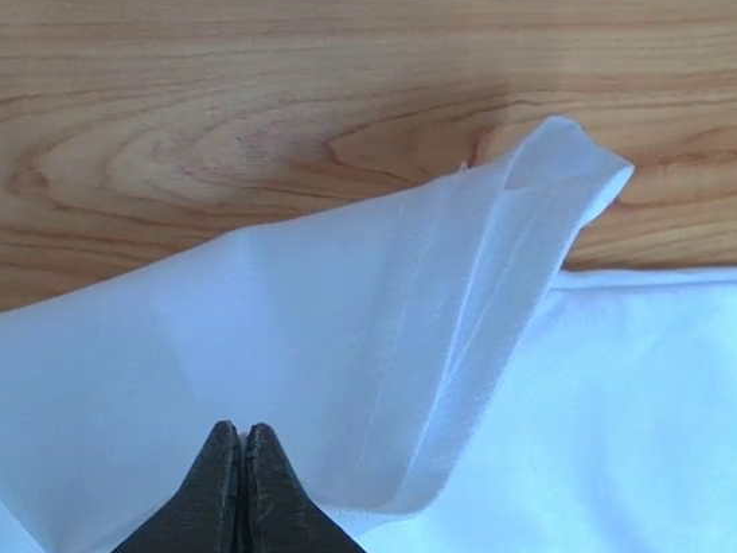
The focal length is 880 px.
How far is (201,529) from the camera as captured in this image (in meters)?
0.094

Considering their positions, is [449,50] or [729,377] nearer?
[449,50]

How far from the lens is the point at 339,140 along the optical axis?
222 millimetres

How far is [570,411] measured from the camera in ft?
0.915

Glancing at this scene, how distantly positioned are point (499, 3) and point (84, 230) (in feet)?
0.385

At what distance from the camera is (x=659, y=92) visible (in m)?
0.256

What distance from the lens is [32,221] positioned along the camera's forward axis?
0.642ft

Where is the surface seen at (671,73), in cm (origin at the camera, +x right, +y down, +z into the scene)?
(8.2, -5.5, 25.6)

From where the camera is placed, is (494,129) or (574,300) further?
(574,300)

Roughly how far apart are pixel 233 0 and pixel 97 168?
4.9 cm

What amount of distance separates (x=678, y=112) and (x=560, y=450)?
105 millimetres

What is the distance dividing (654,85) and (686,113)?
0.048ft

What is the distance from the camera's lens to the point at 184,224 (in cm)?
21.1

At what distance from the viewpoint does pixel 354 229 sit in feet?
0.750

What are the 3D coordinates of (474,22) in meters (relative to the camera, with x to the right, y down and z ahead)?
(0.025, -0.063, 0.227)

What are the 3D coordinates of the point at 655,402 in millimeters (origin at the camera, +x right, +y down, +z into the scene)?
(90, 41, 292)

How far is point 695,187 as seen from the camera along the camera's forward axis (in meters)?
0.271

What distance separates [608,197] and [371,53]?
0.076m

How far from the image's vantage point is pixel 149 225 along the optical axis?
207mm

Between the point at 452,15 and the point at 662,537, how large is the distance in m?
0.196

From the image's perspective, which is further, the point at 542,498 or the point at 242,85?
the point at 542,498

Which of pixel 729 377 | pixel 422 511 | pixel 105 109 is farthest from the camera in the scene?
pixel 729 377

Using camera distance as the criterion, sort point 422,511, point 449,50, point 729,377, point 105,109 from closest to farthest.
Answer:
point 105,109
point 449,50
point 422,511
point 729,377
